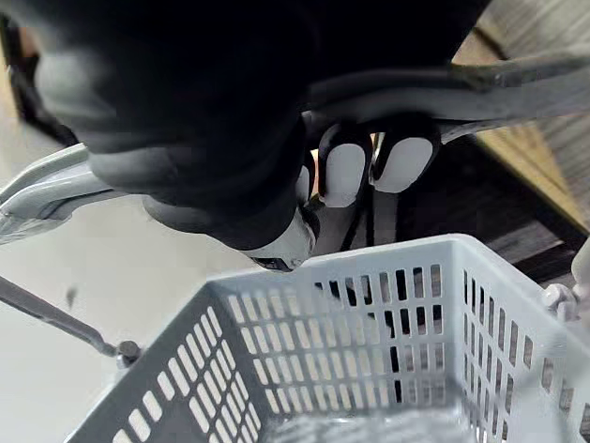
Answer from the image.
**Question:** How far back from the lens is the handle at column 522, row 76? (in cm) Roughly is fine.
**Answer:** about 9 centimeters

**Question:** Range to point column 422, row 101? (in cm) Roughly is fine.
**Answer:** about 10 centimeters

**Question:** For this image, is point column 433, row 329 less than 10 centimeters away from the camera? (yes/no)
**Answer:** no

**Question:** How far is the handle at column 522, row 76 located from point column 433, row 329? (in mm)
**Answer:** about 254 millimeters

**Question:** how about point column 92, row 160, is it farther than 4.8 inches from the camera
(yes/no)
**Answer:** no

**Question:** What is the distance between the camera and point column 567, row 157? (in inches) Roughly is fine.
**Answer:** about 35 inches

